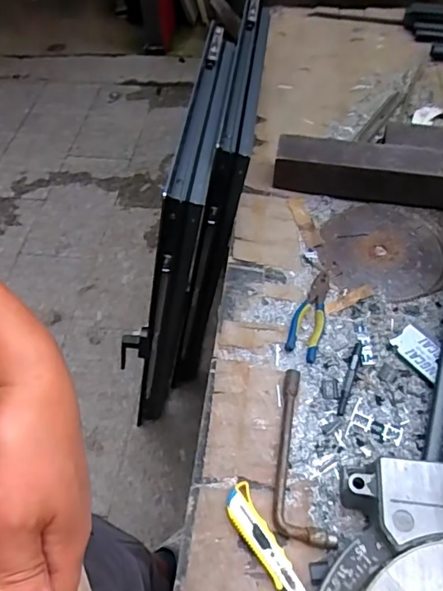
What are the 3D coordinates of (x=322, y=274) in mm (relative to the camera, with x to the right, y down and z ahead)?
(189, -40, 943)

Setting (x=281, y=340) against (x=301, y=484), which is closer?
(x=301, y=484)

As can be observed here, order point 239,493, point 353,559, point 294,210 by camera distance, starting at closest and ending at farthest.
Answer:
point 353,559, point 239,493, point 294,210

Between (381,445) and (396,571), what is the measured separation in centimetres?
19.6

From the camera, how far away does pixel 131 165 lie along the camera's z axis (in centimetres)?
211.1

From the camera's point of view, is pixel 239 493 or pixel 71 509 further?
pixel 239 493

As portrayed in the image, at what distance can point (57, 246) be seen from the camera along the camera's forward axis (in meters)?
1.932

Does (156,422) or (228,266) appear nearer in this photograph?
(228,266)

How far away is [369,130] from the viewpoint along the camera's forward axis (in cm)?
117.9

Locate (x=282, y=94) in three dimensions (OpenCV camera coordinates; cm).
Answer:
(15.2, -50.2, 127.3)

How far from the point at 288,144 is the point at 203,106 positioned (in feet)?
0.712

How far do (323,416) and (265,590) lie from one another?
0.255 meters

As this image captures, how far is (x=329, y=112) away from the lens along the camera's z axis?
122.1 cm

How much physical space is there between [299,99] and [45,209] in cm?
118.0

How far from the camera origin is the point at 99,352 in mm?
1636

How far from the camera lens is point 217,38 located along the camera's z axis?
3.418 feet

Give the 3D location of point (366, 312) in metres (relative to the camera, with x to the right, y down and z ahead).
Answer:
(0.258, 0.031, 0.900)

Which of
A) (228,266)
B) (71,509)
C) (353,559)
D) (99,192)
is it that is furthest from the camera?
(99,192)

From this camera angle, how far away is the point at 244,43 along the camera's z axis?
105.1 cm

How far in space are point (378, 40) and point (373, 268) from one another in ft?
2.822

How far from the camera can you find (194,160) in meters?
0.825

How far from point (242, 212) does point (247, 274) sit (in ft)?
0.463

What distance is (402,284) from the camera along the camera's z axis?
0.941m
